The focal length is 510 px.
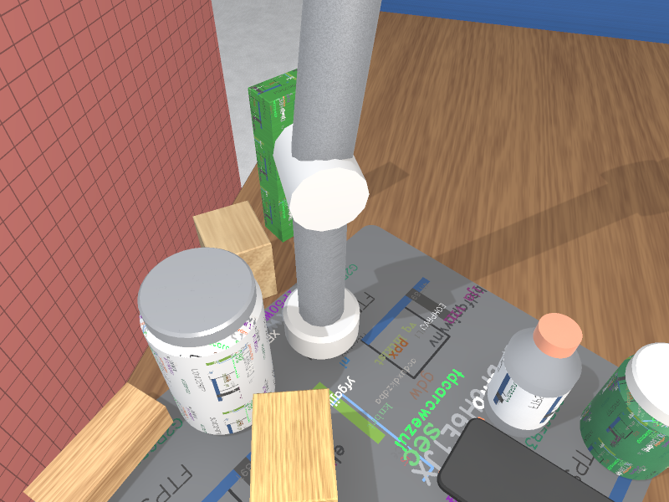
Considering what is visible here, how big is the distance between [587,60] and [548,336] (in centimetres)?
72.3

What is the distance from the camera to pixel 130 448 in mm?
390

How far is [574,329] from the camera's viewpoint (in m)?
0.36

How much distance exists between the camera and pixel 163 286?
1.140 ft

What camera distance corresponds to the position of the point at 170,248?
115.1 cm

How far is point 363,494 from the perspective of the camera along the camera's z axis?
39.6cm

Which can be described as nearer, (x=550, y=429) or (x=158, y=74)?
(x=550, y=429)

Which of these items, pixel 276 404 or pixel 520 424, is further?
pixel 520 424

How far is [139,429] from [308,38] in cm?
31.5

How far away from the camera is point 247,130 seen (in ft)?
6.86

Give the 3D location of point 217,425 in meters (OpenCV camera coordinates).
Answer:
(-0.094, 0.140, 0.408)

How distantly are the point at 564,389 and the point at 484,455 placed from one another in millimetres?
88

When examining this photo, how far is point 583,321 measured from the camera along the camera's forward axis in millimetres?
510

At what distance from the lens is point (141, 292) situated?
13.54 inches

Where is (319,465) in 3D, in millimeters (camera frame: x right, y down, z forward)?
(-10, 144, 341)

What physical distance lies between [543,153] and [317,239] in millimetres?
459

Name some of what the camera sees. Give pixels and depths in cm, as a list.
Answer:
- jar (208, 336): 32.5 cm
- bottle (534, 376): 36.9 cm
